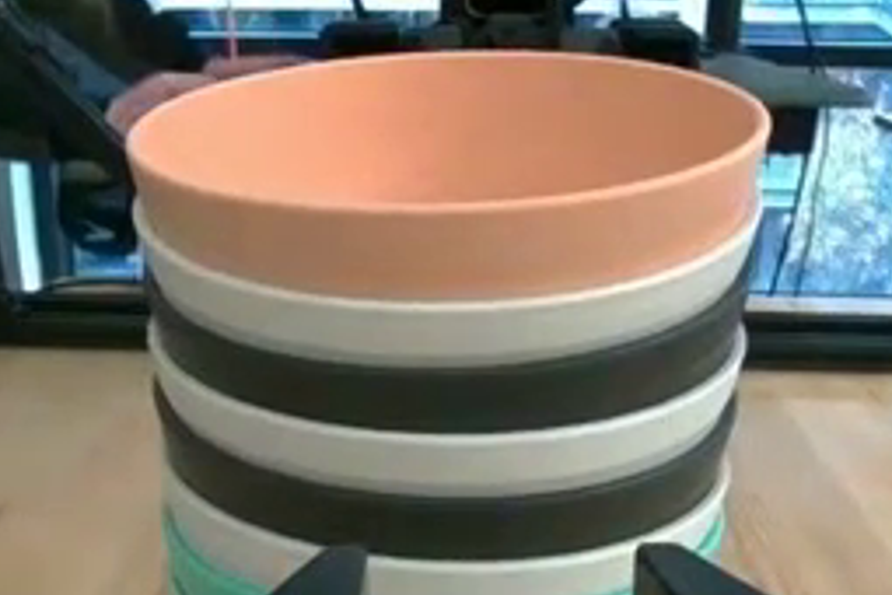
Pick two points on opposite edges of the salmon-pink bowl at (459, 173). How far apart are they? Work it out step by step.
Real span ≈ 12.8 cm
Opposite edges: (138, 176), (757, 176)
Span in pixels = 757 − 138 = 619 px
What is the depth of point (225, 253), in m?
0.229
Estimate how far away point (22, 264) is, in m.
0.848
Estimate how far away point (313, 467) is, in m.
0.239
